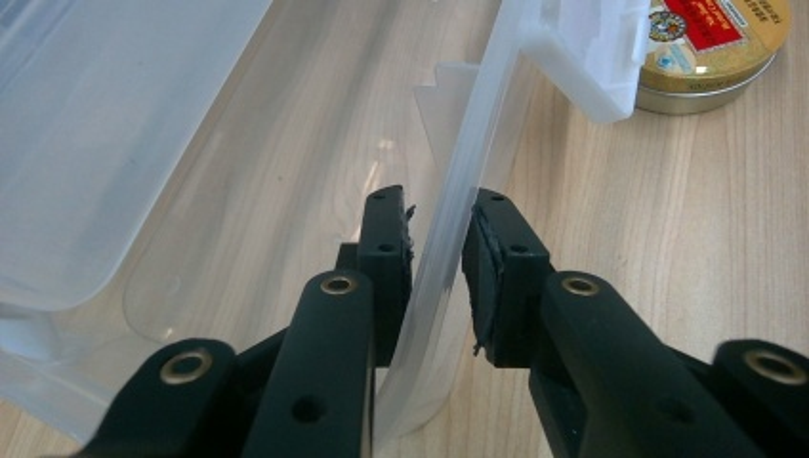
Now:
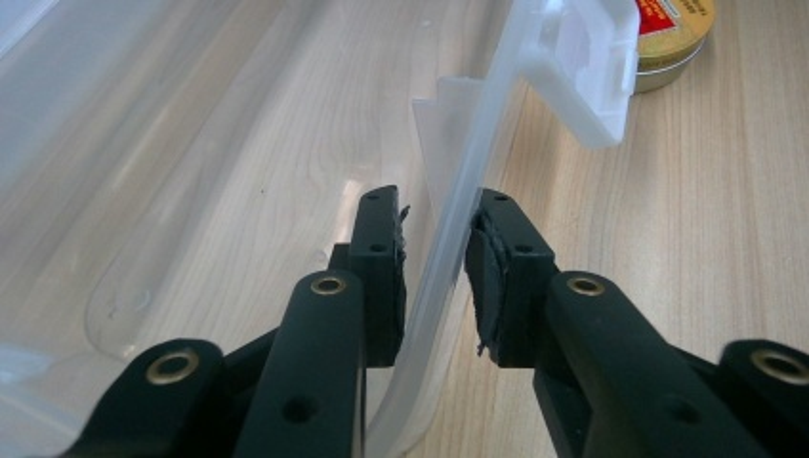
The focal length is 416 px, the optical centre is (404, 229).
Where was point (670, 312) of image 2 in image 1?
hidden
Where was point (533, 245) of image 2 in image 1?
on the gripper
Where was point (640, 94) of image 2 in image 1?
[697, 113]
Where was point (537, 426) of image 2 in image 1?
out of view
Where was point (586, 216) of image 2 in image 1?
[638, 258]
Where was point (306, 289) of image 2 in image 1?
on the gripper
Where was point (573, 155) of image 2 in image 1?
[621, 186]
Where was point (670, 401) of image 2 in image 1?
on the gripper
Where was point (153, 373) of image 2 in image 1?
on the gripper
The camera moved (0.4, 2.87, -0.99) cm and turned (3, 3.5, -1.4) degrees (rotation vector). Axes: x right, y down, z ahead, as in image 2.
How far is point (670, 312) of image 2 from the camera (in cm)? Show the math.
Same point in image 1: hidden, so can't triangulate
Depth by eye ≈ 16.0 cm
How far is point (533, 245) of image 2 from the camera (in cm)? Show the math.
Same point in image 1: it moves with the camera, so can't triangulate
Depth by eye ≈ 8.3 cm
